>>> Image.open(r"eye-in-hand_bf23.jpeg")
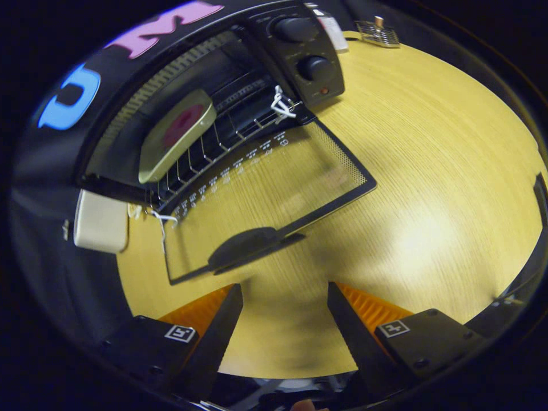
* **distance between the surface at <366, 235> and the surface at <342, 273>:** 4.8 centimeters
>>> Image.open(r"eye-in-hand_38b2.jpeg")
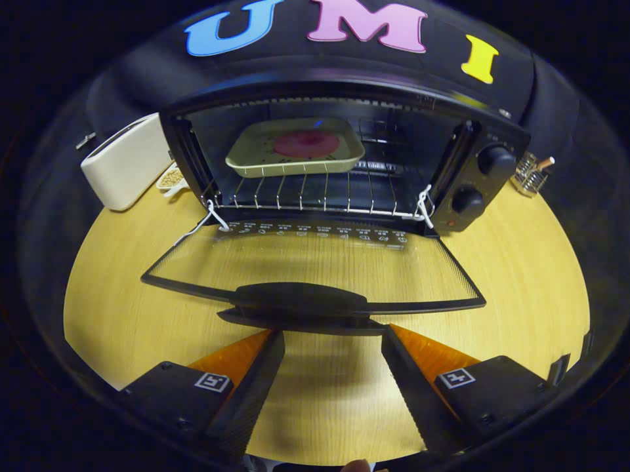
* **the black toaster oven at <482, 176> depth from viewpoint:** 14.7 centimeters
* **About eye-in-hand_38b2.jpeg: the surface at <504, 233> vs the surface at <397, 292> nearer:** The surface at <397, 292>
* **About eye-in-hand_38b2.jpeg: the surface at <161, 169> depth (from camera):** 36.5 centimeters
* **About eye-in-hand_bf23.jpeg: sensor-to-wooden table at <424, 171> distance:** 14.2 centimeters
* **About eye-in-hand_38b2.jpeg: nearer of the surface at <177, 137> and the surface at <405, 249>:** The surface at <177, 137>
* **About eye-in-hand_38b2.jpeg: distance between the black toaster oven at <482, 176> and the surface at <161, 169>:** 55.1 centimeters
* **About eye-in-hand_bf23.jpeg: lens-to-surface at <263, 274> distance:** 19.8 centimeters
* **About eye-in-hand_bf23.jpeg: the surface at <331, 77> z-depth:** 13.8 centimeters
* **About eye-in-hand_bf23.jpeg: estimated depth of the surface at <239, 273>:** 21.0 centimeters
